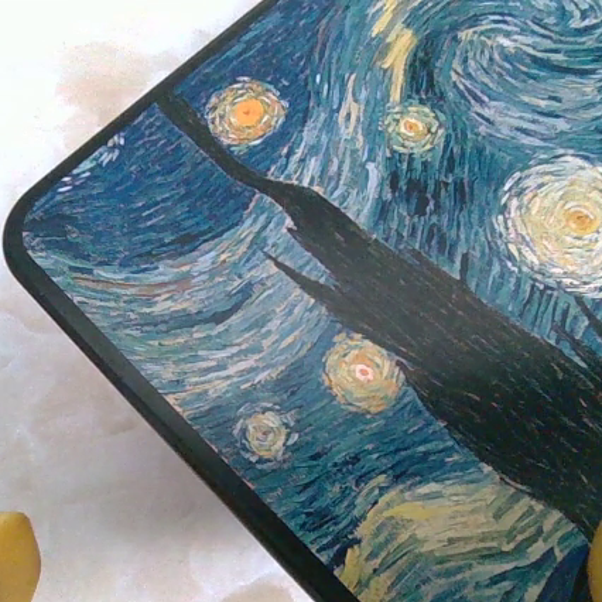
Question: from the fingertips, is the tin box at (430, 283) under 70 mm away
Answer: Yes.

